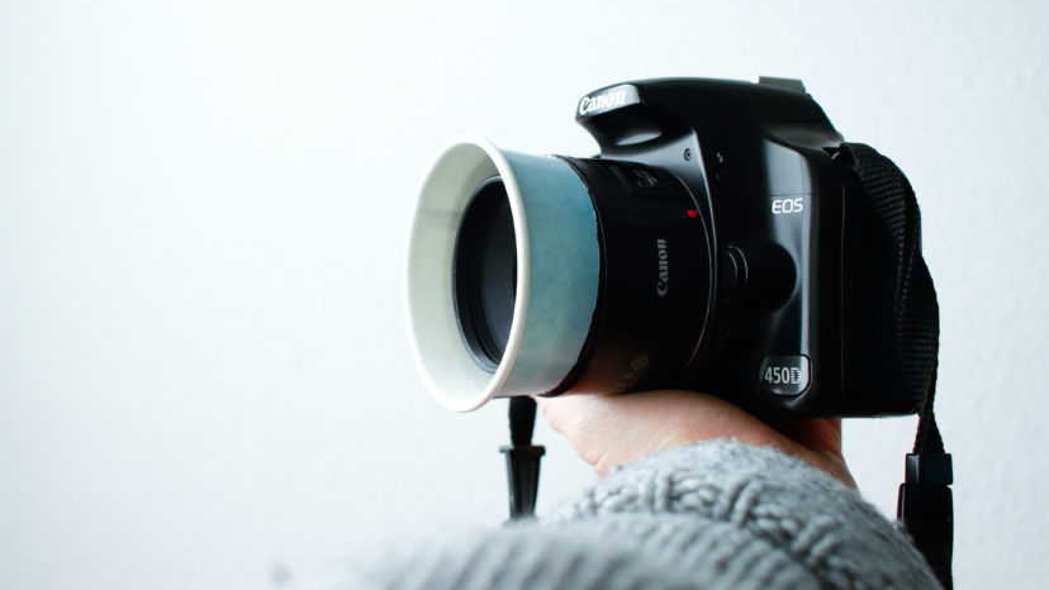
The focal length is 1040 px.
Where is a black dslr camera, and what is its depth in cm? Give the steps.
Pixel: (683, 272)
Opposite edges: (411, 234), (936, 312)
Size in pixels = √((936 - 411)² + (312 - 234)²) = 531 px
Real size ≈ 14.9 cm
Distance from the camera = focal length × real size / size in pixels = 1040 × 14.9 / 531 = 29.2 cm
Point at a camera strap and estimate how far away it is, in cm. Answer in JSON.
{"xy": [917, 361], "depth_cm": 27.9}
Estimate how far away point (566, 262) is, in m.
0.277
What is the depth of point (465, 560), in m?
0.133
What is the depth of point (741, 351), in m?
0.302
